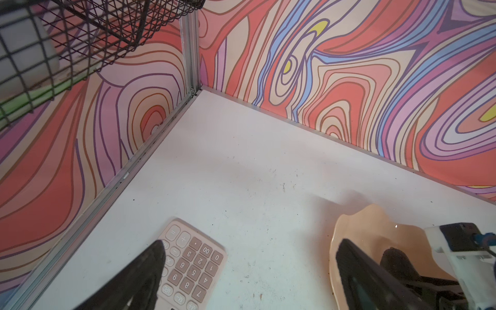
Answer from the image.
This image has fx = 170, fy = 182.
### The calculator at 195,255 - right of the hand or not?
no

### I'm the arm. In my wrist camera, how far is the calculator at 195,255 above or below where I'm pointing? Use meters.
0.189 m down

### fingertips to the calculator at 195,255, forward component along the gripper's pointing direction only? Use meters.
0.128 m

